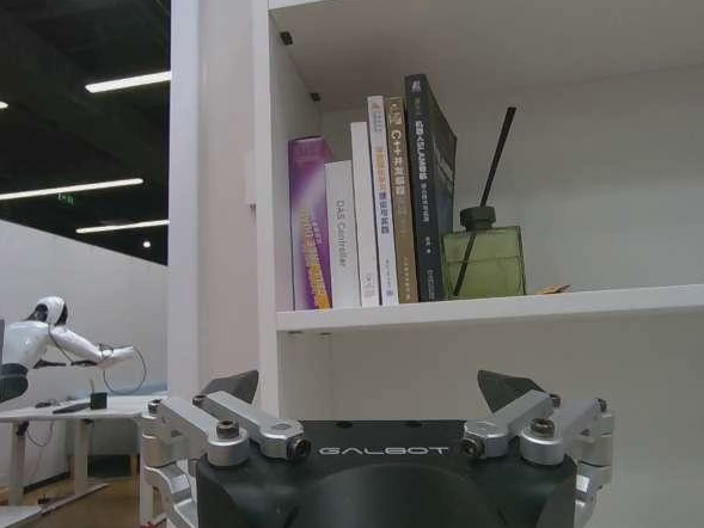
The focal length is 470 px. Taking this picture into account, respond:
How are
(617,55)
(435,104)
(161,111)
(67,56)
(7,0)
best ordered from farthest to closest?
(161,111) > (67,56) > (7,0) > (617,55) > (435,104)

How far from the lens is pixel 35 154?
5.887 metres

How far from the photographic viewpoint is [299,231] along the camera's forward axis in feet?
1.723

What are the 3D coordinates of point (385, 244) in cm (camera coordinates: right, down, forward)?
(3.5, -2.1, 50.0)

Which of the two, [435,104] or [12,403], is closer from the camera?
[435,104]

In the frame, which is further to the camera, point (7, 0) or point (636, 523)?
point (7, 0)

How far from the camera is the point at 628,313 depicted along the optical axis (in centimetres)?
42.5

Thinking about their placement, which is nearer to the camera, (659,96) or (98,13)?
(659,96)

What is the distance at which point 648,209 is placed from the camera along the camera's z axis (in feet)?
2.092

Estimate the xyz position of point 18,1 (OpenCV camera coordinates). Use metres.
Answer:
(-2.692, -2.119, 3.747)

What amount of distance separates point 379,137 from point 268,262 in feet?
0.612

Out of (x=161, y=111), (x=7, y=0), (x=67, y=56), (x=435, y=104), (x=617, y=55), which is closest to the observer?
(x=435, y=104)

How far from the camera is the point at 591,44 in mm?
596

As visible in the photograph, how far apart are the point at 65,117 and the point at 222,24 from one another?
468.7 cm

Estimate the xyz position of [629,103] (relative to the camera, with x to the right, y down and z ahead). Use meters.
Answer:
(0.388, -0.225, 0.662)

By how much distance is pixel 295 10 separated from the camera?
1.674ft

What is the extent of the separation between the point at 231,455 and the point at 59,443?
4.505 m

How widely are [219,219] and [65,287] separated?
13.237 ft

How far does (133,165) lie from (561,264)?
592.7 centimetres

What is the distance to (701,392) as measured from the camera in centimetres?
59.2

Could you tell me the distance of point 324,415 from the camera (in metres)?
0.608

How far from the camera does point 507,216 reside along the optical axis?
2.194 feet

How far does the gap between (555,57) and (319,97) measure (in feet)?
1.062
